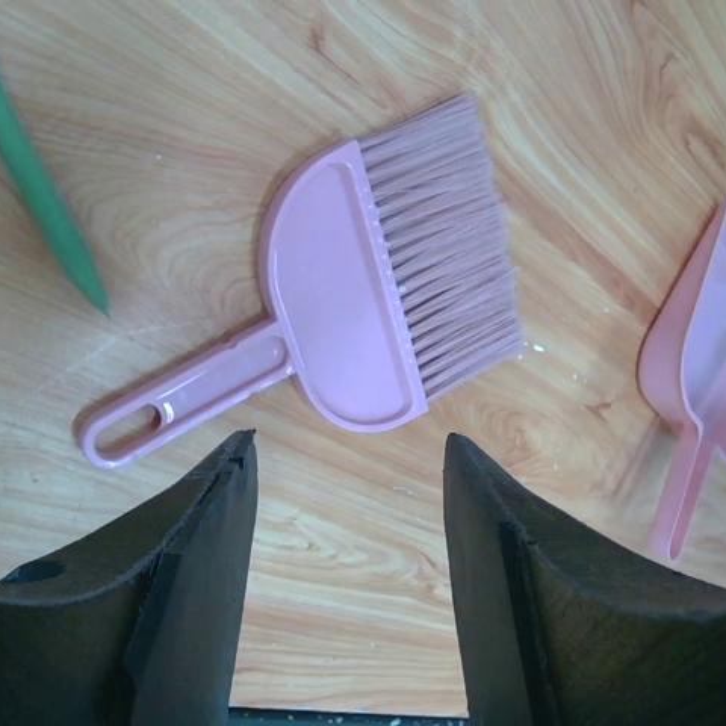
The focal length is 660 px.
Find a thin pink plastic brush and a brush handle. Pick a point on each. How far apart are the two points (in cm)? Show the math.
Thin pink plastic brush: pixel (386, 268), depth: about 26.2 cm
Brush handle: pixel (191, 394), depth: about 23.6 cm
Gap across the image: about 8.7 cm
Depth gap = 26.2 - 23.6 = 2.6 cm
Total distance = sqrt(gap across the image^2 + depth gap^2) = sqrt(8.7^2 + 2.6^2) = 9.1 cm
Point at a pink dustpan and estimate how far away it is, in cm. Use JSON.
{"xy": [716, 341], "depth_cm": 42.5}
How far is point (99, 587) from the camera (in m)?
0.064
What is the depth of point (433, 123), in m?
0.260
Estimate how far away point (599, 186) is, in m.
0.330
